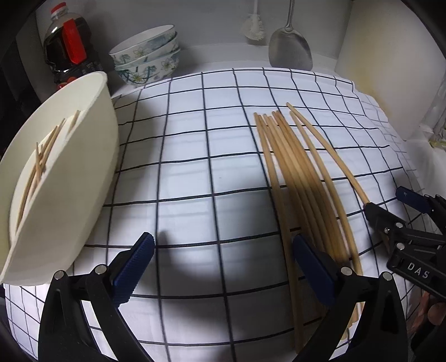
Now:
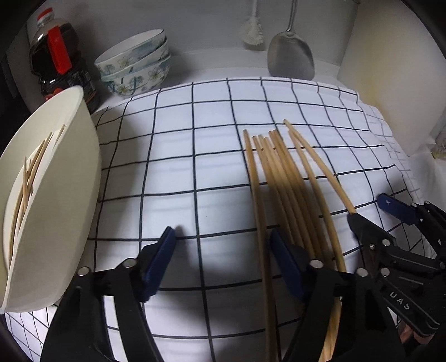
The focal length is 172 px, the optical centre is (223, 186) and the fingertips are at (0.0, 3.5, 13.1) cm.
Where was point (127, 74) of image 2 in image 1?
[142, 63]
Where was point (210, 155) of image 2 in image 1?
[221, 129]
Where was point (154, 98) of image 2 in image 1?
[167, 85]
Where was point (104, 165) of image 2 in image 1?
[121, 142]
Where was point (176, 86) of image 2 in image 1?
[187, 75]
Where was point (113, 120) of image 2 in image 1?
[128, 104]
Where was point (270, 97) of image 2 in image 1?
[272, 84]
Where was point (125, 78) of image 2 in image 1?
[140, 67]
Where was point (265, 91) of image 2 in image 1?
[267, 79]
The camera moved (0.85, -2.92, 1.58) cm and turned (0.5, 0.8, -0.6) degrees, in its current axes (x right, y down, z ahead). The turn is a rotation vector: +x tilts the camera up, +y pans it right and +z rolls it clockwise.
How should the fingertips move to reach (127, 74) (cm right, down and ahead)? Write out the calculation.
In image 1: (142, 63)
Lens distortion: too large to triangulate
Depth by eye ≈ 16.5 cm
Right of the camera ≈ -12.7 cm
Down from the camera ≈ -14.9 cm
From the fingertips = (right, down, depth) - fingertips = (-12.7, -14.9, 16.5) - (0.0, 3.5, 13.1) = (-12.7, -18.4, 3.4) cm
Between the fingers? no
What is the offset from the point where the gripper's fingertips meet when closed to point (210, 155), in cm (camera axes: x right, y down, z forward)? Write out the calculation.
In image 1: (221, 129)
Lens distortion: too large to triangulate
Depth by eye ≈ 16.2 cm
Right of the camera = (x - centre x) × depth / focal length = (210 - 223) × 16.2 / 172 = -1.2 cm
Down from the camera = (y - centre y) × depth / focal length = (155 - 186) × 16.2 / 172 = -2.9 cm
From the fingertips = (right, down, depth) - fingertips = (-1.2, -2.9, 16.2) - (0.0, 3.5, 13.1) = (-1.2, -6.4, 3.1) cm
Between the fingers? no
